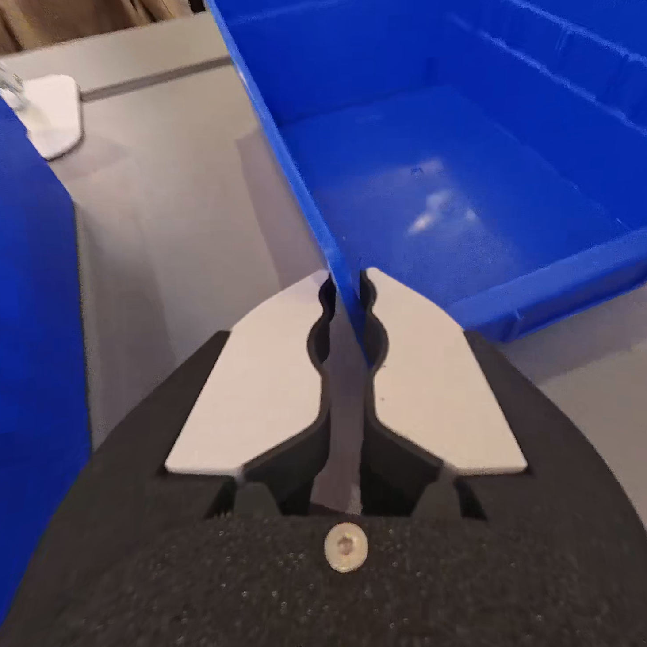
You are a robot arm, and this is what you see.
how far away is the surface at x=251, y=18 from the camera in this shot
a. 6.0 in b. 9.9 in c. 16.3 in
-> b.
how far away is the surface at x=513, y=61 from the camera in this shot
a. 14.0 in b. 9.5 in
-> b.
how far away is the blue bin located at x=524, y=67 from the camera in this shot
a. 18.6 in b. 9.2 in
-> b.
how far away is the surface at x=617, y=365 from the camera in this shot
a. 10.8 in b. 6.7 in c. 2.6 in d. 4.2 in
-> b.
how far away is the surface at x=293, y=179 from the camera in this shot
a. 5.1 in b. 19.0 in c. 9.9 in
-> a.
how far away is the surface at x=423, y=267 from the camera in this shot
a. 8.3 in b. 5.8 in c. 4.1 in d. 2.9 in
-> a.
